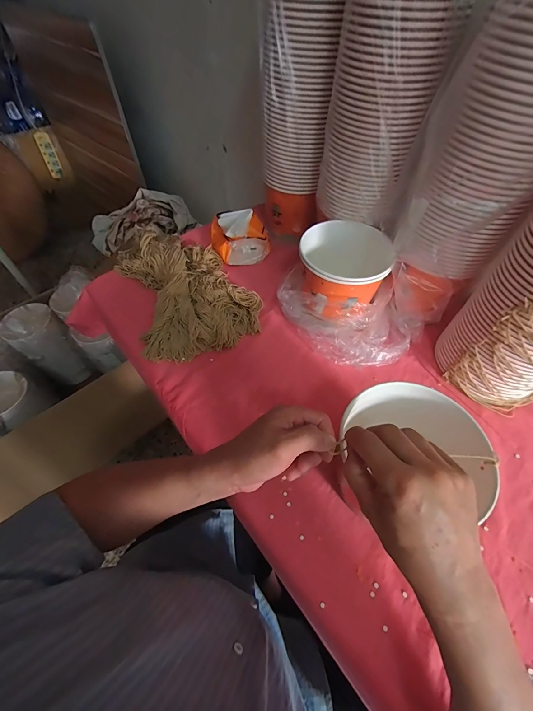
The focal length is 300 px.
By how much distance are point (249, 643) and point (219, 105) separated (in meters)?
1.427

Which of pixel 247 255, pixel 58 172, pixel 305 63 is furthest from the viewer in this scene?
pixel 58 172

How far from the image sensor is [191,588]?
13.44 inches

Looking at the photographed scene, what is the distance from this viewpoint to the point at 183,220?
3.826 ft

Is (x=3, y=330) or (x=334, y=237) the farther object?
(x=3, y=330)

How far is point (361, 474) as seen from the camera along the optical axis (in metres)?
0.275

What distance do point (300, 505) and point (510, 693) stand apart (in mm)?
242

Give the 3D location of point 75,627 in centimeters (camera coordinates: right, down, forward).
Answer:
(-15.2, 21.7, 23.6)

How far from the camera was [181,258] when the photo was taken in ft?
2.071

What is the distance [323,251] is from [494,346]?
0.342 m

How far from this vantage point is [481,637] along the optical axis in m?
0.214

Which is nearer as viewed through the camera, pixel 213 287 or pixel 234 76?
pixel 213 287

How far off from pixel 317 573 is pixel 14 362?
45.83 inches

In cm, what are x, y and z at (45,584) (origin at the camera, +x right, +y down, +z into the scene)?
(-18.6, 19.3, 24.9)

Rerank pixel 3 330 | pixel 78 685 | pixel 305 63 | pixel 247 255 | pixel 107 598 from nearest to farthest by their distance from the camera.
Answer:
1. pixel 78 685
2. pixel 107 598
3. pixel 305 63
4. pixel 247 255
5. pixel 3 330

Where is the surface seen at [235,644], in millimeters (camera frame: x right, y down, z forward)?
(-34, 318, 326)

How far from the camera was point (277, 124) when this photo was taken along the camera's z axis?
0.558 meters

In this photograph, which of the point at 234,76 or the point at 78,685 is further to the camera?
the point at 234,76

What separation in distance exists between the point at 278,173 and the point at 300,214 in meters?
0.103

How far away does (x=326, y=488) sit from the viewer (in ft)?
1.401

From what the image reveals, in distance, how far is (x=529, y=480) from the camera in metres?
0.431

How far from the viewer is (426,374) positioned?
53.5cm

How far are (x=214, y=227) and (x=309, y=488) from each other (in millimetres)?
630
